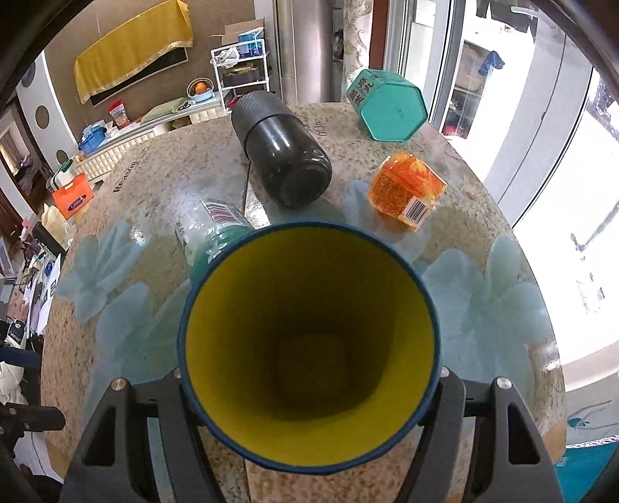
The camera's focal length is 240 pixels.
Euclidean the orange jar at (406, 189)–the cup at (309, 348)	146 millimeters
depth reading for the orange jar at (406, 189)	178 millimeters
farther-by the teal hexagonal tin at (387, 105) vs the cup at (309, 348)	100 millimeters
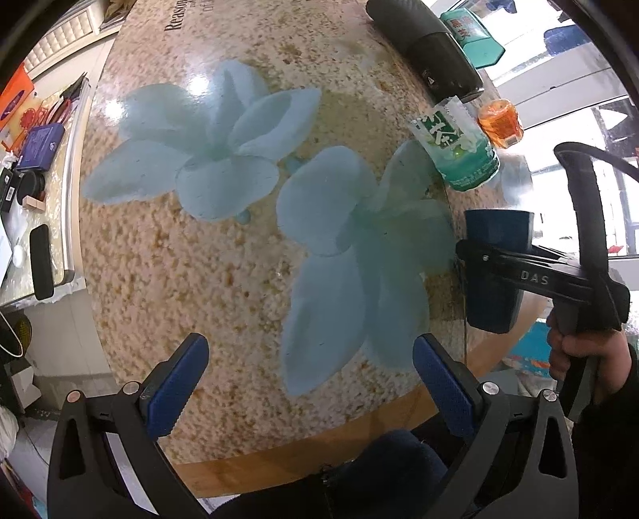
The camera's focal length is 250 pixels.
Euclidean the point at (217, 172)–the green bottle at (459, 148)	193 millimeters
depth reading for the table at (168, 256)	141 millimeters
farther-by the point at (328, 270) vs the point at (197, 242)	28 millimeters
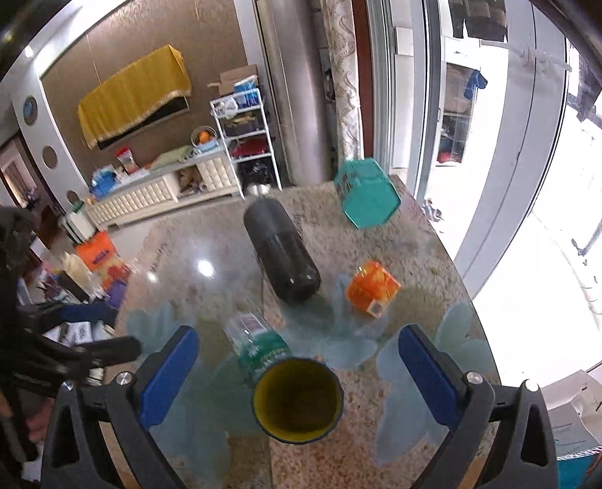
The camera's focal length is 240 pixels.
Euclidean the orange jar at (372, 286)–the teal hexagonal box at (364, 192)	168 millimeters
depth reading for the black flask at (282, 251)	332 millimeters
